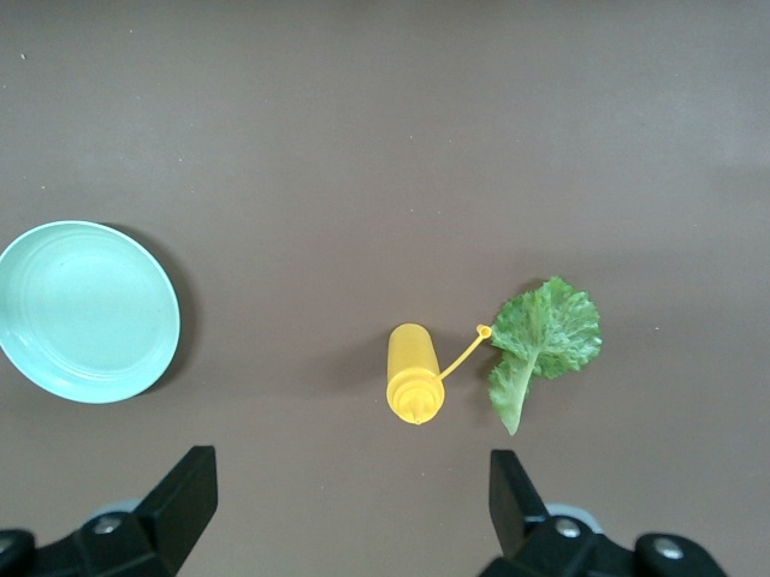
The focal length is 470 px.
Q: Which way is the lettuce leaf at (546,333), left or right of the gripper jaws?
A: right
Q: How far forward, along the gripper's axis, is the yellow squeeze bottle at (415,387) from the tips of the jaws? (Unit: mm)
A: 203 millimeters
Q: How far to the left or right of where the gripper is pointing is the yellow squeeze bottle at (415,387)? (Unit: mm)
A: right by 35 millimeters
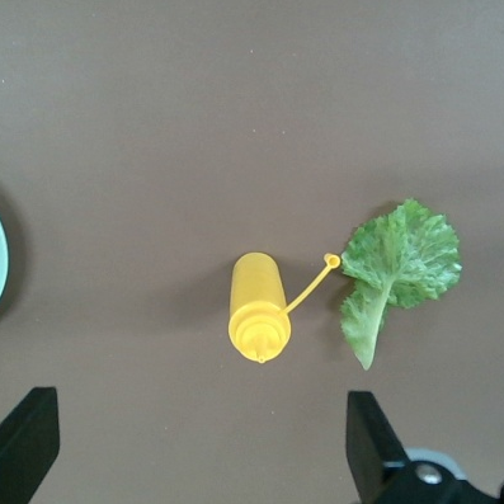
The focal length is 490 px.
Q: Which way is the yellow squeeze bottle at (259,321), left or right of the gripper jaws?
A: right
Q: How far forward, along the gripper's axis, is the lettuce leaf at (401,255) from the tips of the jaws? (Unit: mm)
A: 321 millimeters
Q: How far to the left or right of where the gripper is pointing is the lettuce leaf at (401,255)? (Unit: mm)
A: right by 174 millimeters
